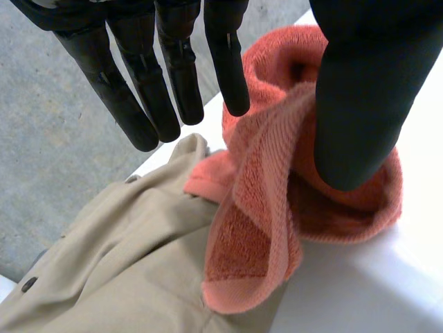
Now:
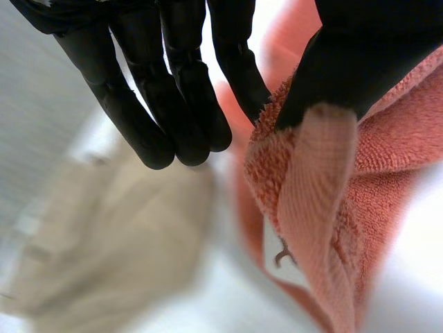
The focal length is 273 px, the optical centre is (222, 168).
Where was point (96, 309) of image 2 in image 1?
out of view
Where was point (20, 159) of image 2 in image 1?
[76, 168]
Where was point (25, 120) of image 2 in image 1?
[92, 130]
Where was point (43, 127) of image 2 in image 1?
[107, 140]
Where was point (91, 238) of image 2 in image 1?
[74, 284]
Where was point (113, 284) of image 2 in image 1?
out of view
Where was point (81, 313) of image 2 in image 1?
out of view
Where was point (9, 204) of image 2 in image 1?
[53, 212]
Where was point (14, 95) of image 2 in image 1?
[88, 104]
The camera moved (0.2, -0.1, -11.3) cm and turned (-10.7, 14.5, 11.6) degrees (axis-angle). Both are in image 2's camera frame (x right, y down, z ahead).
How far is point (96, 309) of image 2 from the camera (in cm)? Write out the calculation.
Match in image 1: out of view, so can't triangulate
Depth by eye: about 28.0 cm
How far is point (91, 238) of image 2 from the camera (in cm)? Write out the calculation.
Match in image 1: (74, 284)
Lens distortion: small
Corrected for the turn = (74, 284) rotated by (10.7, -14.5, -11.6) degrees = (12, 279)
Shift in x = 12 - 91 = -79 px
Pixels from centre = 12 - 222 = -210 px
Depth = (focal length * move right - pixels from centre * move ahead) / shift = (273 * 0.2 - (-210) * (-11.3)) / (-79) = (54.6 - 2373) / (-79) = -2318.4 / (-79) = 29.3 cm
